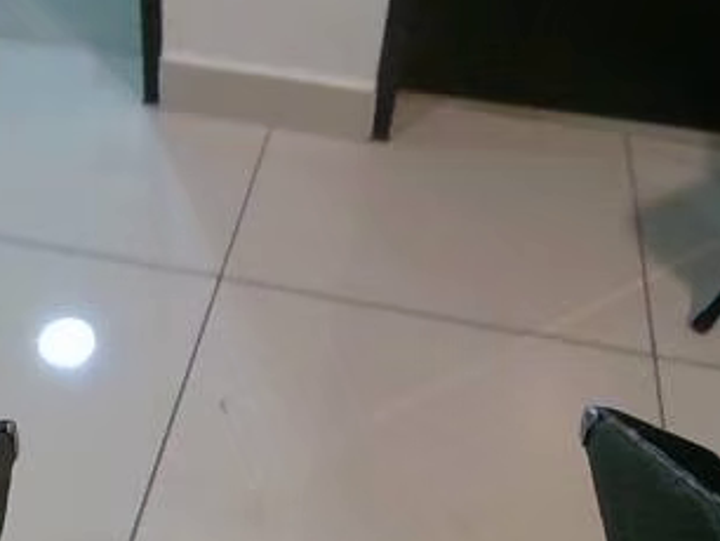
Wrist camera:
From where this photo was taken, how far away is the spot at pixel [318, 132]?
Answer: That's 51.3in.
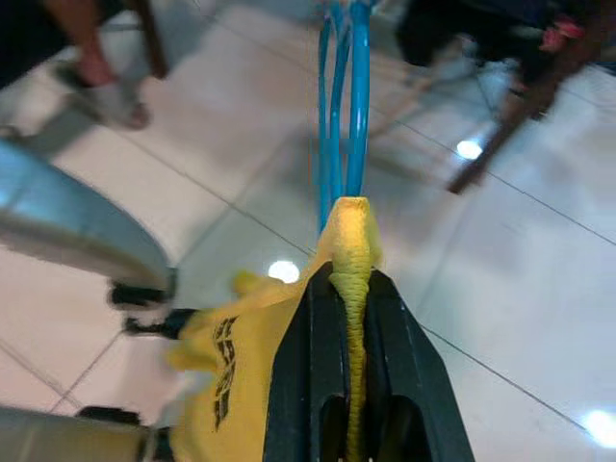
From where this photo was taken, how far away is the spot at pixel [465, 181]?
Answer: That's 38.3in.
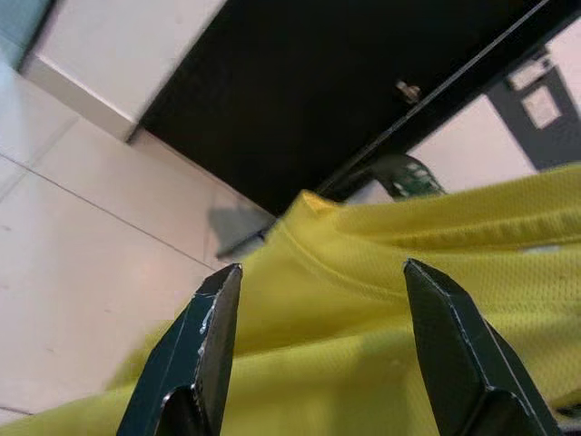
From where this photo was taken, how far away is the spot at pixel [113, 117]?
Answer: That's 42.4in.
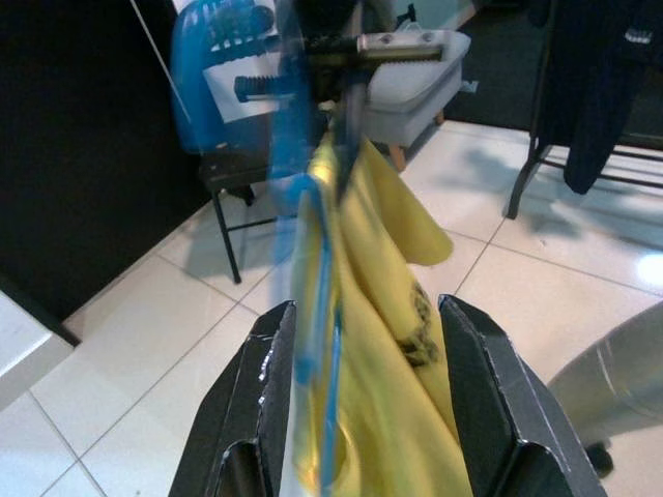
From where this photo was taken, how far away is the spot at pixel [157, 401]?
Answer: That's 38.1in.
